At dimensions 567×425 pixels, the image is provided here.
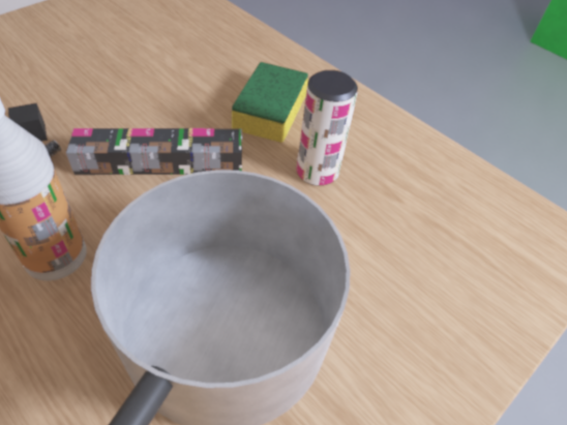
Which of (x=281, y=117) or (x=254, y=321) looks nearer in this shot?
(x=254, y=321)

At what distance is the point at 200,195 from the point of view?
461 millimetres

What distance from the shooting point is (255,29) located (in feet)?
2.680

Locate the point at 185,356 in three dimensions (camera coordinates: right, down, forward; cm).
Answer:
(-9.0, 13.2, 44.6)

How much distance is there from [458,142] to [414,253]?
155.8 centimetres

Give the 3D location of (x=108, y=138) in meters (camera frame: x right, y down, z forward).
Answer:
(-0.207, -0.088, 0.572)

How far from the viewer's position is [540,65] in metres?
2.360

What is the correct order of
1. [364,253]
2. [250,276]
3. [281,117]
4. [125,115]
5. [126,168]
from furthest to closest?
[125,115] > [281,117] > [126,168] > [364,253] > [250,276]

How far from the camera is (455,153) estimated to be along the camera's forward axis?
0.655 metres

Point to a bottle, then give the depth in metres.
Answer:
(20,187), 0.391 metres

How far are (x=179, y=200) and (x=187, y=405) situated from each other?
0.183 metres

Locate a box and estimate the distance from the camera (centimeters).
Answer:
[154, 151], 56.4 centimeters

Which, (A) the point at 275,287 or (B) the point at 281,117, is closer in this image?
(A) the point at 275,287

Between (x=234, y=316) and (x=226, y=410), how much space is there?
123 millimetres

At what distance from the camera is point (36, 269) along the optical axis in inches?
18.63

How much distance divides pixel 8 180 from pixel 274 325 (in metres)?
0.264

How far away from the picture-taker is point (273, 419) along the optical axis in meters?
0.419

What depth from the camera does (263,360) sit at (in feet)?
1.474

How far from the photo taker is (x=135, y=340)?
45.2 cm

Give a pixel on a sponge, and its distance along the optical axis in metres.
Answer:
[269,101], 0.636 metres

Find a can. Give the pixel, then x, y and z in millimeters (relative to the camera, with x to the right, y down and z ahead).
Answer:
[325,125], at (45, -92, 522)
